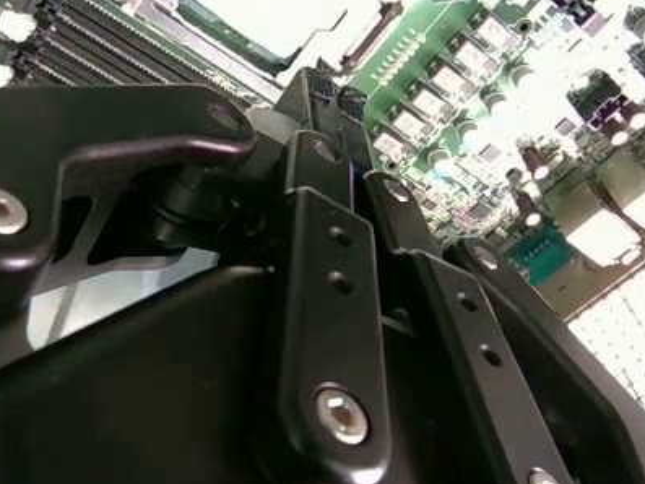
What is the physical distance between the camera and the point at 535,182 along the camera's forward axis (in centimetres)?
26.0

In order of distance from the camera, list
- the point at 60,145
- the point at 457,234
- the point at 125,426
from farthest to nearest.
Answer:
the point at 457,234, the point at 60,145, the point at 125,426

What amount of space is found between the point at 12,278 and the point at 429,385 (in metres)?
0.059

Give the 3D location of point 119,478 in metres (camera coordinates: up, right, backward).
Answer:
(-0.022, -0.019, -0.058)

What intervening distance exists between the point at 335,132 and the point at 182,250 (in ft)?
0.169

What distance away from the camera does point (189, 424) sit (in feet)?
0.222

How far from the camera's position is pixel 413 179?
10.07 inches

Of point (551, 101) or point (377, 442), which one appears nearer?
point (377, 442)

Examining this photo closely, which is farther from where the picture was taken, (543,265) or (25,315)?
(543,265)

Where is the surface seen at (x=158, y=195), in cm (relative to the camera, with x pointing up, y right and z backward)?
(0.8, -2.9, -11.3)

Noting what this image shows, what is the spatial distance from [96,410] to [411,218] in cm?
8.4

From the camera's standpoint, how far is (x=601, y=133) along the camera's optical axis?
0.815 feet

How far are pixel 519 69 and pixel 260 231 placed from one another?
15.0cm

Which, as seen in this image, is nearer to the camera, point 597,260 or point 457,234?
point 597,260

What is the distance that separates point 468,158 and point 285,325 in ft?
0.613

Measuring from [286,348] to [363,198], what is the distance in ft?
0.204

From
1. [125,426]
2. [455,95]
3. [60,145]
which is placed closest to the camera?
[125,426]

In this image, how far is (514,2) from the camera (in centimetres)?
21.6

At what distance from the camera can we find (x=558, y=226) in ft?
0.883

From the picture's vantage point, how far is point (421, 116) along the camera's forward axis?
0.238 m

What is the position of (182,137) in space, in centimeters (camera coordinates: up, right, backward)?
(1.8, -2.3, -10.7)

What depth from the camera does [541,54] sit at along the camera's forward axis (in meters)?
0.228

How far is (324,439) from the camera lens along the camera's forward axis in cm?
6.6
